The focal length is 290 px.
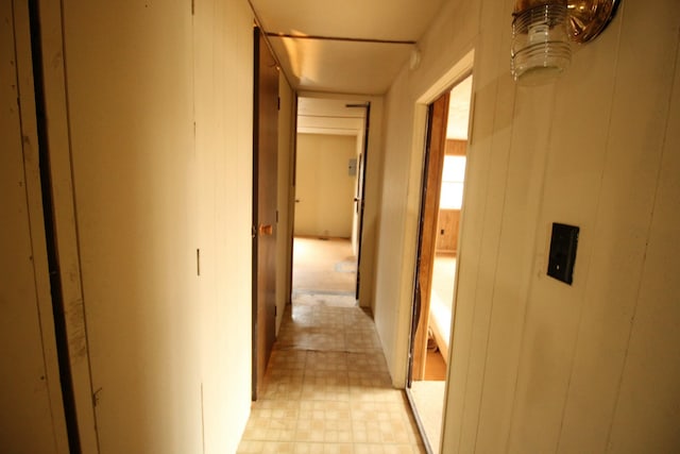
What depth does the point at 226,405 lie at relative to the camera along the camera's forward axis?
4.62 feet

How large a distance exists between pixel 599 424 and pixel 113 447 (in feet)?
3.36

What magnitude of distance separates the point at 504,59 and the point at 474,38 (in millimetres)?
285

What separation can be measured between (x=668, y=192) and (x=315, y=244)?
20.4 feet

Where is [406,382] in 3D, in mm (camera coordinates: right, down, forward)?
(487, 1139, 2117)

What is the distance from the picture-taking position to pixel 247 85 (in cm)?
154

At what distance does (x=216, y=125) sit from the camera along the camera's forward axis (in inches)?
46.0

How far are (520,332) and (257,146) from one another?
5.07 ft

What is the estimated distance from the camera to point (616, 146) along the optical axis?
0.54 meters

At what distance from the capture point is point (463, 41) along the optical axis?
1.22 m

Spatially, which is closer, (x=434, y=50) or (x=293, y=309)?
(x=434, y=50)

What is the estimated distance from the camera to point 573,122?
637 mm

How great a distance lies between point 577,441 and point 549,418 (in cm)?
7

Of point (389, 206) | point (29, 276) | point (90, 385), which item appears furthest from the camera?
point (389, 206)

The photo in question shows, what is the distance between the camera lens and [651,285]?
0.47m

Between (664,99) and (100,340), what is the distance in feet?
3.71

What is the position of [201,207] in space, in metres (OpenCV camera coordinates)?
(-0.51, -0.07, 1.06)

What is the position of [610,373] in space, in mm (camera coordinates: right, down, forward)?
(499, 270, 532)

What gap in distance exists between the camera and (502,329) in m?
0.89

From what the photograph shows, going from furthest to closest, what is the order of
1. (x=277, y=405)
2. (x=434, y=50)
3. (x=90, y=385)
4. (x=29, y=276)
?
1. (x=277, y=405)
2. (x=434, y=50)
3. (x=90, y=385)
4. (x=29, y=276)

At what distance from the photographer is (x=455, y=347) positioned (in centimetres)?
123

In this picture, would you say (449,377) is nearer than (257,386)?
Yes

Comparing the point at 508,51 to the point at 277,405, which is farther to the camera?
the point at 277,405
